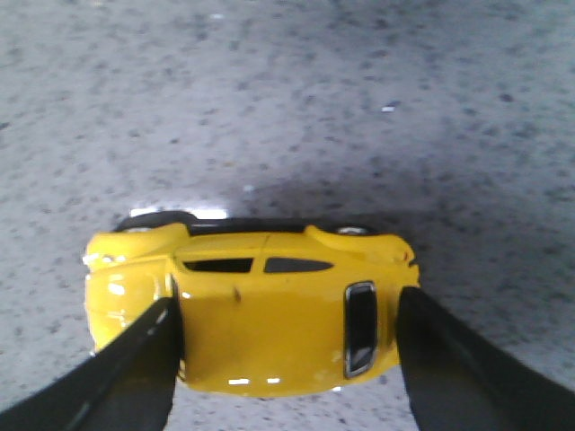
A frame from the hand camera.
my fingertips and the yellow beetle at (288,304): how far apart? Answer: The fingertips are 1.1 cm from the yellow beetle at (288,304).
